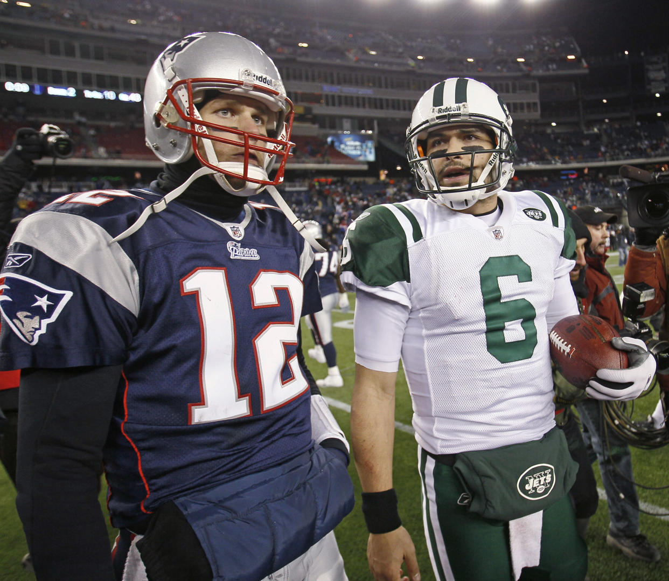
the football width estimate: 0.2 m.
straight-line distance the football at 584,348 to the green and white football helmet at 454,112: 0.6 m.
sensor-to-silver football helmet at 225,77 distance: 1.2 m.
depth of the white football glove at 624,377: 1.3 m.
